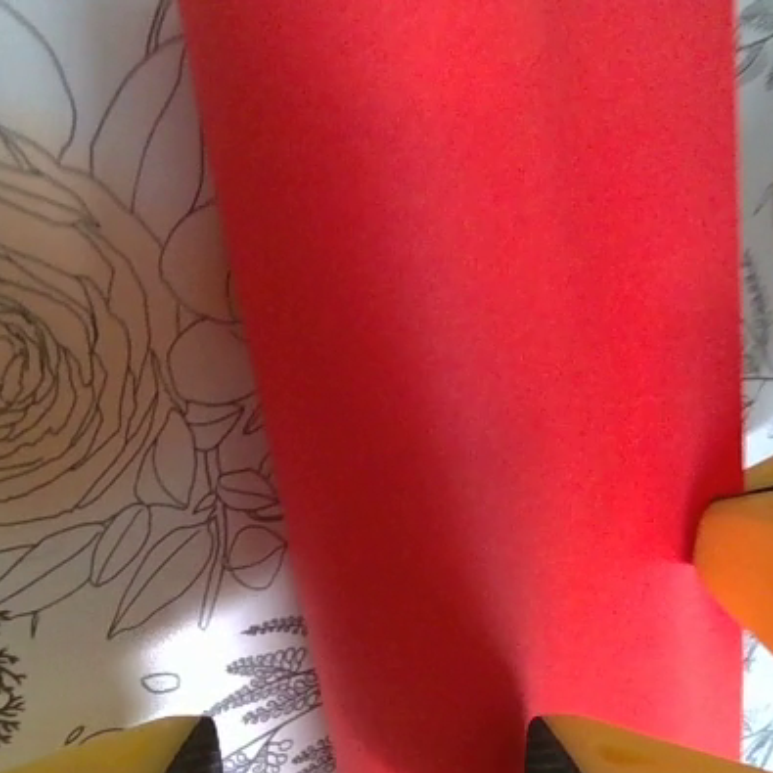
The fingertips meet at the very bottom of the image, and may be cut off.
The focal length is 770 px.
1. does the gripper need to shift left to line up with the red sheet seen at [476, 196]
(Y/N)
N
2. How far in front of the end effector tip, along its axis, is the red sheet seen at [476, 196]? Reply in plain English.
Looking down the gripper's axis, the fingertips are behind the red sheet seen at [476, 196] by 12 millimeters.
